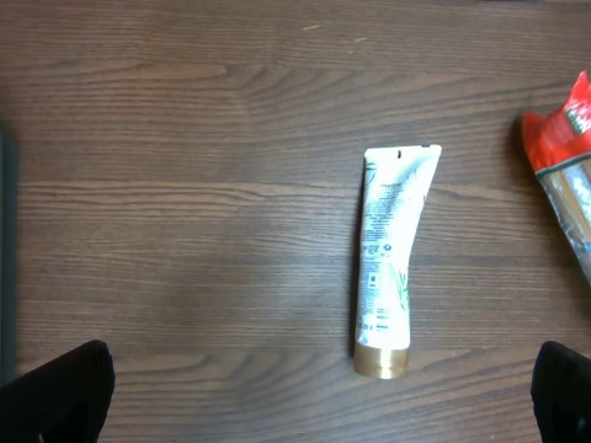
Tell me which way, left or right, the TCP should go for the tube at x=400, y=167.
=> right
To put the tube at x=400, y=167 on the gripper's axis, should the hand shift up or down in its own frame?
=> down
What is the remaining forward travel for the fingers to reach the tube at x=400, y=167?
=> roughly 28.6 centimeters
